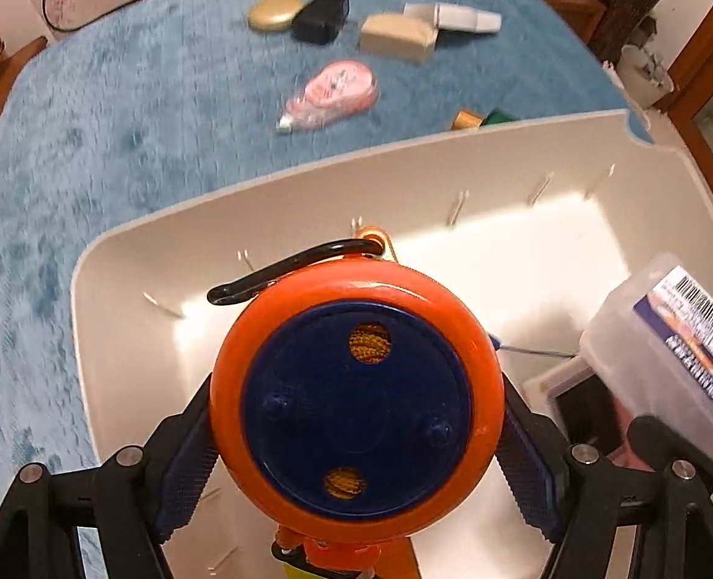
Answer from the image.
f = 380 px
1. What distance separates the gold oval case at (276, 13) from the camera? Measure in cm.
Maybe 26.2cm.
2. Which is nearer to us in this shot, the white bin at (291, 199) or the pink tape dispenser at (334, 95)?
The white bin, by the look of it.
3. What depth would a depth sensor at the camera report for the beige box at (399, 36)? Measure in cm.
Around 24.2cm.
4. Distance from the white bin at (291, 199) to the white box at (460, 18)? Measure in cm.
Just about 23.2cm.
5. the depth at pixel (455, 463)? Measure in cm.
Maybe 8.0cm.
